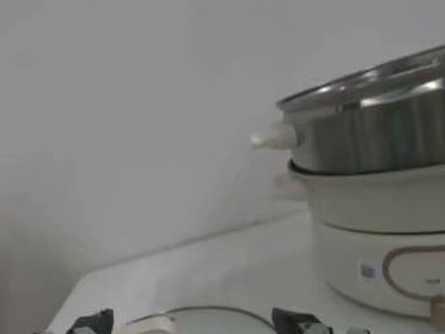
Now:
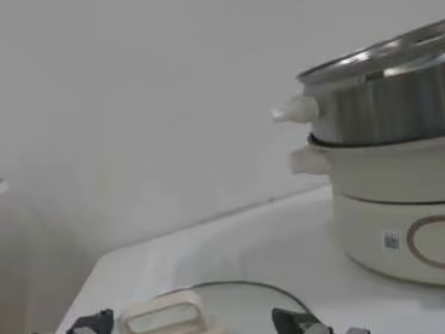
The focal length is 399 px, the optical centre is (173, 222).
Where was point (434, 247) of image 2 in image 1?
[409, 278]
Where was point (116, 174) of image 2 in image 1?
[100, 193]
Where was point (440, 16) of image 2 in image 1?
[420, 48]
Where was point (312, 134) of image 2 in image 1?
[292, 161]
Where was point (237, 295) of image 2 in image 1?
[215, 321]
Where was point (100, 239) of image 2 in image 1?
[83, 258]
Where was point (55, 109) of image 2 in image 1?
[40, 127]
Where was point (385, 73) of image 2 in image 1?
[361, 103]
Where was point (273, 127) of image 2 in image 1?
[258, 151]
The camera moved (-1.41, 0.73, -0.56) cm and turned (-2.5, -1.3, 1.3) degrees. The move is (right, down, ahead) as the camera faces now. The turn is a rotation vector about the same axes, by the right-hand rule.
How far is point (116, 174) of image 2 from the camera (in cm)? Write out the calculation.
In image 1: (100, 193)
Lens distortion: small
Corrected for the turn = (100, 193) rotated by (2.5, 1.3, -1.3) degrees = (108, 177)
Disparity in x = 108 - 116 = -8 px, too small to triangulate
Estimated depth ≈ 77.7 cm
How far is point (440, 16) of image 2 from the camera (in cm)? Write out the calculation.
In image 1: (420, 48)
Lens distortion: too large to triangulate
Estimated depth ≈ 63.6 cm
